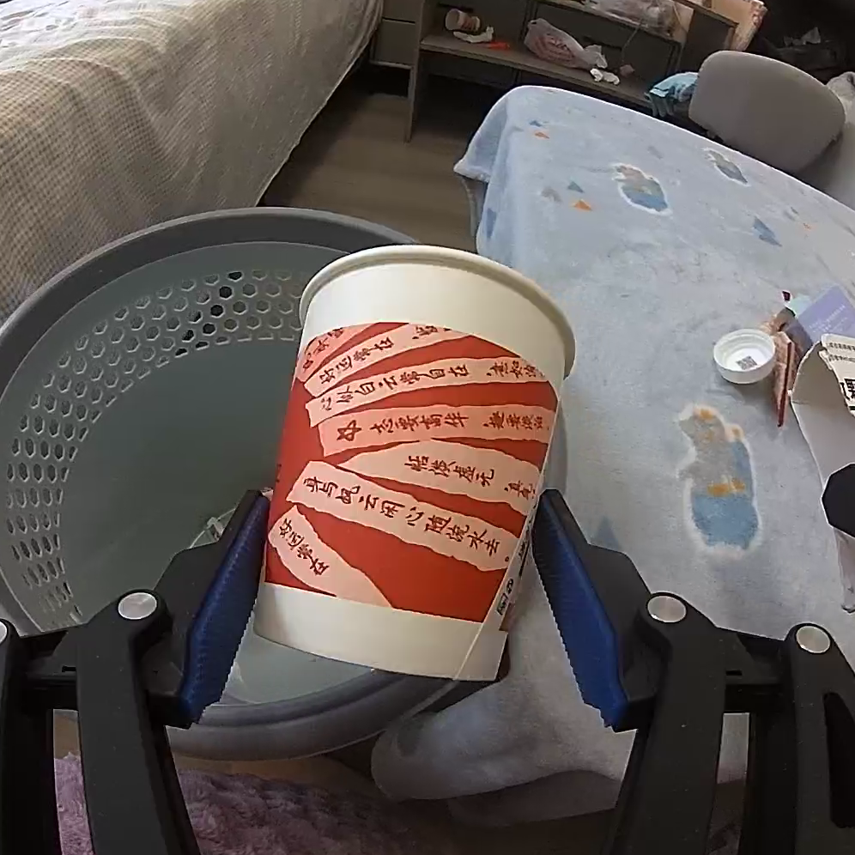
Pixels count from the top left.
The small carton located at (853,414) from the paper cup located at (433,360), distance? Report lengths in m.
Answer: around 0.133 metres
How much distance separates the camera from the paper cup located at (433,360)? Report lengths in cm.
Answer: around 9.8 centimetres
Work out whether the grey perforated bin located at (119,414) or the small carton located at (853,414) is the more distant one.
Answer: the grey perforated bin
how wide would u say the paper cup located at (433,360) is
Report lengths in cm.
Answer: around 5.3 centimetres
